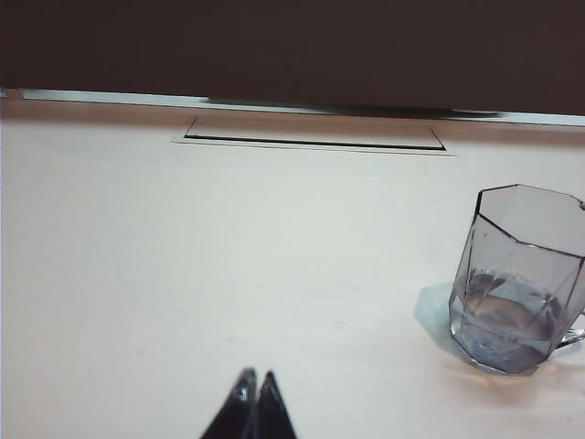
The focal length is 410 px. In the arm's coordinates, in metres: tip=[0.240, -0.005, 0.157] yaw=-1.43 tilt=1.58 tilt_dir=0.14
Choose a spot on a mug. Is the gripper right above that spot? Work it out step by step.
Mug: pixel (516, 301)
Going straight down, the gripper lands: below the image
Gap right in the image ≈ 0.135 m
Gap up in the image ≈ 0.124 m
Image right, in the arm's axes = (cos(yaw), sin(yaw)) = (cos(-1.43), sin(-1.43)) = (0.140, -0.990)
Image up, in the arm's axes = (-sin(yaw), cos(yaw)) = (0.990, 0.140)
Move = gap right × image right + gap up × image up = 0.135 × (0.140, -0.990) + 0.124 × (0.990, 0.140) = (0.142, -0.116) m
Goal = tip + move = (0.240, -0.005) + (0.142, -0.116) = (0.382, -0.121) m
Length of the move = √(0.142² + (-0.116)²) = 0.183 m
Lined up (within 0.02 m)? 0.183 ≥ 0.02, so no
